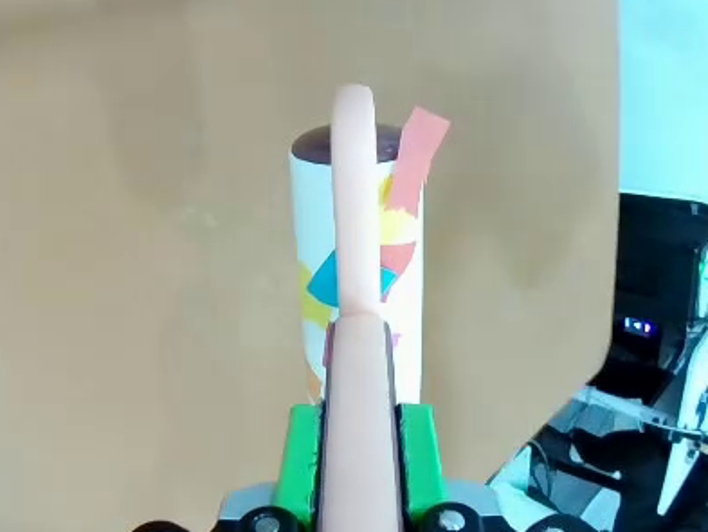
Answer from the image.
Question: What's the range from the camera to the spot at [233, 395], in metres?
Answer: About 0.388 metres

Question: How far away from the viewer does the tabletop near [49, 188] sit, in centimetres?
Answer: About 27.9 centimetres

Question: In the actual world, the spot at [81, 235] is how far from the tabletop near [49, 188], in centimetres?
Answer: About 2.9 centimetres

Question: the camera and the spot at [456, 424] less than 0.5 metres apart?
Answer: No

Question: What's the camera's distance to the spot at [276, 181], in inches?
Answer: About 14.9 inches

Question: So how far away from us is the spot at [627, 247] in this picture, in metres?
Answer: About 1.752 metres

